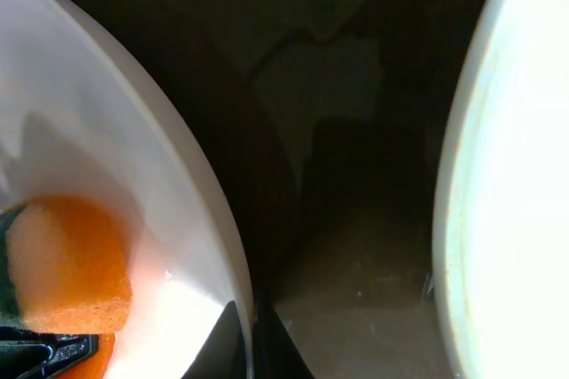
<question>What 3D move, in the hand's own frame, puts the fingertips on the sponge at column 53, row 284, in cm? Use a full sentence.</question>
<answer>For the jaws to reach the sponge at column 53, row 284, they need to travel 5.7 centimeters to the left, 0.3 centimeters up and 1.0 centimeters forward.</answer>
